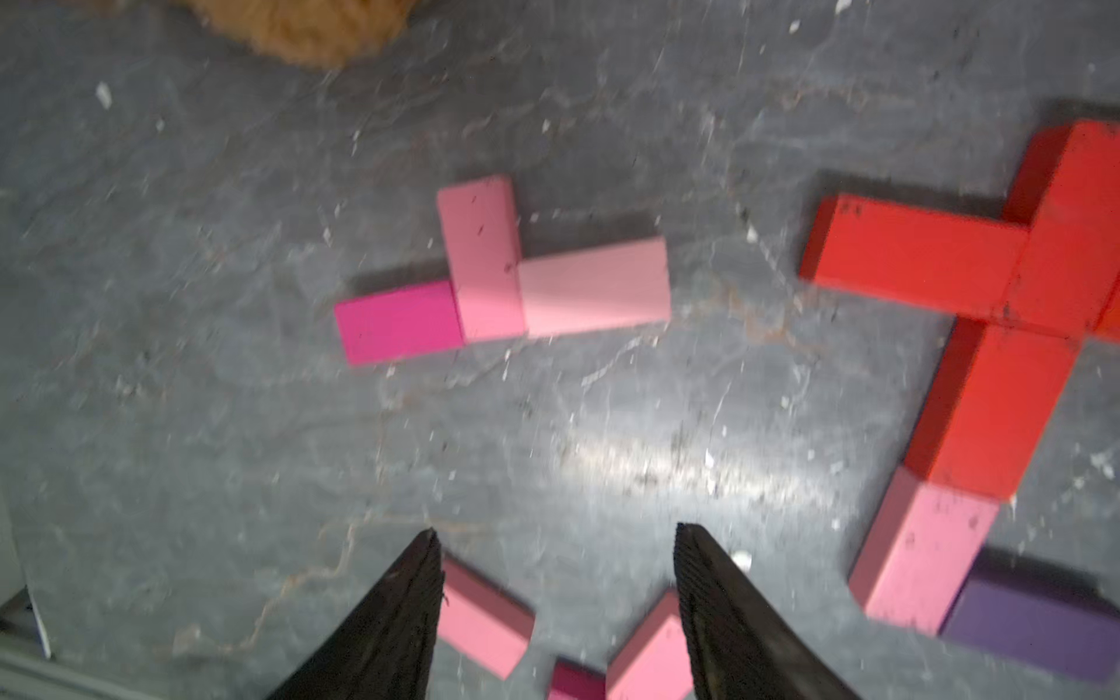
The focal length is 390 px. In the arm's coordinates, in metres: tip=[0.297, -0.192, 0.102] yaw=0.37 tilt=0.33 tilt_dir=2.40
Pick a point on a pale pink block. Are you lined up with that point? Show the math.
Pale pink block: pixel (601, 287)
Spot straight below the gripper: (588, 414)
Gap right in the image: about 0.006 m
Gap up in the image: about 0.057 m
Image right, in the arm's axes = (cos(yaw), sin(yaw)) = (cos(0.37), sin(0.37)) = (0.932, 0.362)
Image up, in the arm's axes = (-sin(yaw), cos(yaw)) = (-0.362, 0.932)
Move = gap right * image right + gap up * image up = 0.006 * (0.932, 0.362) + 0.057 * (-0.362, 0.932) = (-0.015, 0.055) m
Target = tip + move = (0.297, -0.192) + (-0.015, 0.055) = (0.282, -0.137) m
Distance to move = sqrt((-0.015)^2 + 0.055^2) = 0.057 m
Lined up (within 0.02 m)? 0.057 >= 0.02, so no
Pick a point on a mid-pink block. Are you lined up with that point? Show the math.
Mid-pink block: pixel (931, 526)
Spot straight below the gripper: (588, 414)
Gap right in the image: about 0.135 m
Gap up in the image: about -0.030 m
Image right, in the arm's axes = (cos(yaw), sin(yaw)) = (cos(0.37), sin(0.37)) = (0.932, 0.362)
Image up, in the arm's axes = (-sin(yaw), cos(yaw)) = (-0.362, 0.932)
Move = gap right * image right + gap up * image up = 0.135 * (0.932, 0.362) + (-0.030) * (-0.362, 0.932) = (0.137, 0.021) m
Target = tip + move = (0.297, -0.192) + (0.137, 0.021) = (0.434, -0.171) m
Distance to move = sqrt(0.137^2 + 0.021^2) = 0.139 m
Lined up (within 0.02 m)? 0.139 >= 0.02, so no
